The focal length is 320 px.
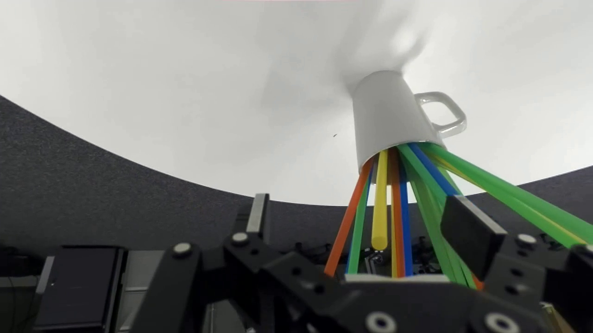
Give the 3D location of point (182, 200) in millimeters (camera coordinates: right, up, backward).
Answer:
(-751, -240, -2175)

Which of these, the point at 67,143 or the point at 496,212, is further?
the point at 496,212

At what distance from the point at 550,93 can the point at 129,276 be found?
3.173 m

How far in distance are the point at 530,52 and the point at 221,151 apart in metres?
0.396

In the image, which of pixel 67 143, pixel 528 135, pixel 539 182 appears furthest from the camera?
pixel 539 182

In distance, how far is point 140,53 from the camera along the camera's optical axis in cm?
30.8

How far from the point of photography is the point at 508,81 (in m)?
0.392

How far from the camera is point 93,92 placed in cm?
34.4

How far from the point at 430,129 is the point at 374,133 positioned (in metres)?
0.053

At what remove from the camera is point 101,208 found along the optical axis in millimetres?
2155

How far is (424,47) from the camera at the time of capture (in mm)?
335

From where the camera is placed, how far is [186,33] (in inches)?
11.61

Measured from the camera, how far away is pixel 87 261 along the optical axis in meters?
2.669

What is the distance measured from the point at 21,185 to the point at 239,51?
7.051ft

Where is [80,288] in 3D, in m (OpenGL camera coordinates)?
(-1.695, -0.990, -2.550)

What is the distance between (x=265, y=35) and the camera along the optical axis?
30.4 centimetres

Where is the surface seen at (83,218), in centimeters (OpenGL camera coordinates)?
(-147.7, -37.0, -225.2)

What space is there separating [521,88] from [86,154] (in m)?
1.837

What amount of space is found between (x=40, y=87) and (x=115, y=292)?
9.408 feet

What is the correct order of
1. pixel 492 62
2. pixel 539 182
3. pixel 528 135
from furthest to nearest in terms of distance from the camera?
pixel 539 182 → pixel 528 135 → pixel 492 62

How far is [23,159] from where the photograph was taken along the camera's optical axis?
5.329 ft

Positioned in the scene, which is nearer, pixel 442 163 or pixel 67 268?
pixel 442 163

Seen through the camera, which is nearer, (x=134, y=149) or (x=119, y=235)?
(x=134, y=149)
